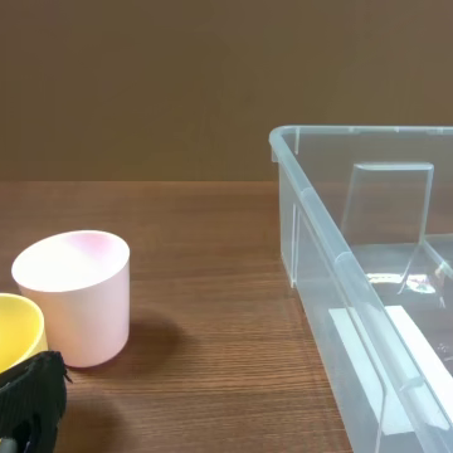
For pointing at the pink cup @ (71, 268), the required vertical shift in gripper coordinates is down.
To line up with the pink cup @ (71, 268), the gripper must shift left.
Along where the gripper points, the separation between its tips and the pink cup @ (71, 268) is 7.9 inches.
